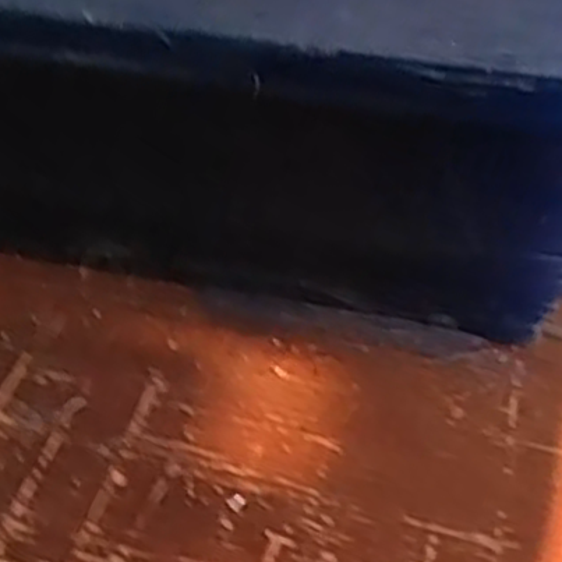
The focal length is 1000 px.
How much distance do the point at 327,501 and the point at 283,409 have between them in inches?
2.34

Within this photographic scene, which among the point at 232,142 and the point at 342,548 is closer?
the point at 342,548

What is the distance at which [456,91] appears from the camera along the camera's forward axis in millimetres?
470

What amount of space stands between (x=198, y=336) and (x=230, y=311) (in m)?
0.03

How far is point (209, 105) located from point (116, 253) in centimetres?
11.0

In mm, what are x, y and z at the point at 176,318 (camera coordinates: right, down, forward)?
(-58, 21, 552)

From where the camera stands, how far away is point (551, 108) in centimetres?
46.2

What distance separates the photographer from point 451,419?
0.51 meters

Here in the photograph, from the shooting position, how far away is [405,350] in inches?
21.54

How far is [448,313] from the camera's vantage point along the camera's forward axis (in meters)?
0.55

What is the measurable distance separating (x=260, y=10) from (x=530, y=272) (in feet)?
0.62

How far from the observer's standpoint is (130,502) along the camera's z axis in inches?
17.90

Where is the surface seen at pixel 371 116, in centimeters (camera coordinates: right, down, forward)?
(4.2, -7.7, 49.0)

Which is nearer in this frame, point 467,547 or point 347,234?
point 467,547

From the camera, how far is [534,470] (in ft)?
1.63

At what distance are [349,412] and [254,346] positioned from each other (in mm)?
67

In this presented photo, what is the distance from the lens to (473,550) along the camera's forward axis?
1.495 ft

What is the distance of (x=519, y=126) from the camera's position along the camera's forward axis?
1.550 ft

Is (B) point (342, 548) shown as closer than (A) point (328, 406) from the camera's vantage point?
Yes

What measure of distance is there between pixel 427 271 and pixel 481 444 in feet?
0.32

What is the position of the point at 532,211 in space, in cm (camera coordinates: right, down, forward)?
(12.1, -3.3, 50.5)
